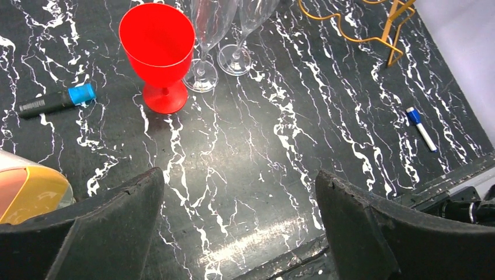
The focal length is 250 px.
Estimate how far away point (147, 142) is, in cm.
41.1
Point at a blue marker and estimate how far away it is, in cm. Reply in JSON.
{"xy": [413, 115], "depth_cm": 56.0}
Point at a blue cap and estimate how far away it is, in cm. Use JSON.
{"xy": [81, 93], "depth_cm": 38.8}
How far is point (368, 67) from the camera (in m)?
0.579
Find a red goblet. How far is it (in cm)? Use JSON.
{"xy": [155, 28], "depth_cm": 32.0}
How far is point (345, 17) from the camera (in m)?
0.603
